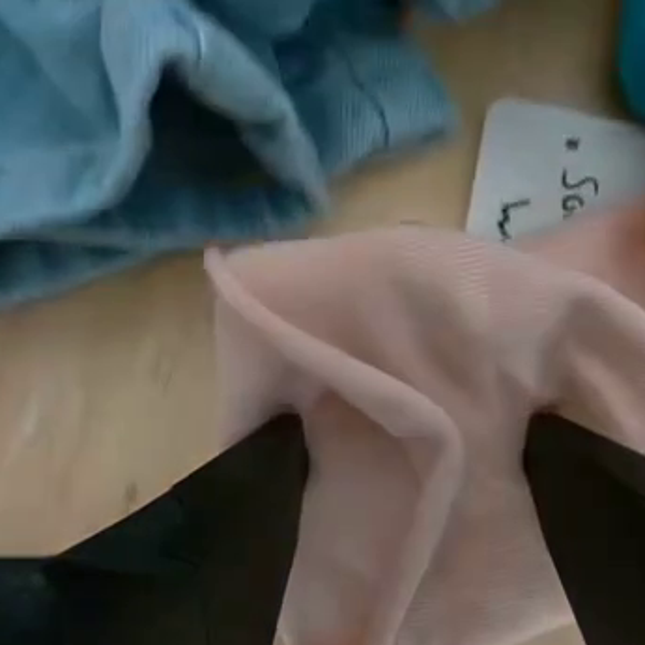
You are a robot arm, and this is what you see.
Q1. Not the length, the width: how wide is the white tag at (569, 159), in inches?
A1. ~1.3 inches

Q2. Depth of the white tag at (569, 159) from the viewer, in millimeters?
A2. ~120 millimeters

